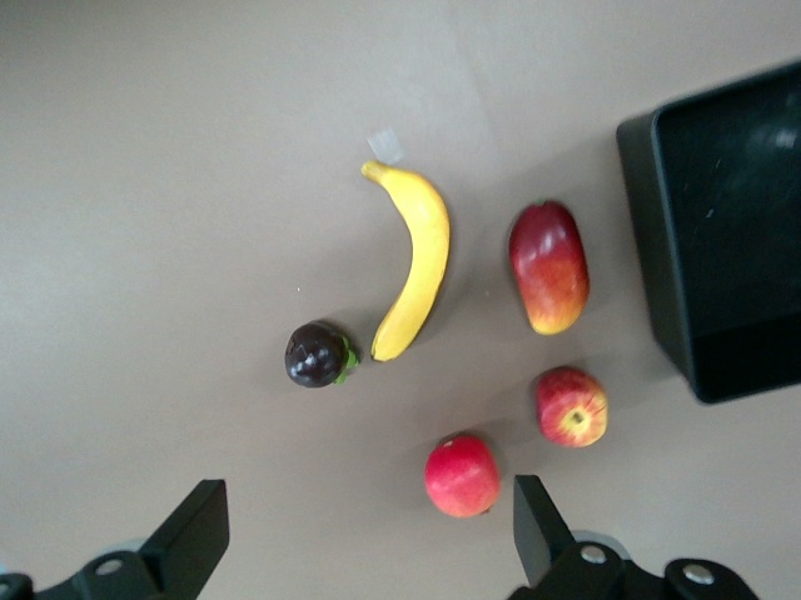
Input: Forward gap along the tool axis between gripper tips and the apple at (x=568, y=396), in cm? Leave out the unit.
Output: 27.6
Input: Forward gap along the tool axis between gripper tips and the banana, in cm? Leave out the unit.
Output: 27.0
Input: Right or left: which way to slide the gripper toward the apple at (x=568, y=396)?
Output: right
Input: Compute the lateral displacement of the banana from the center of the fingertips. Give it in cm. Leave out the unit. Count right as positive.
Output: 2.2
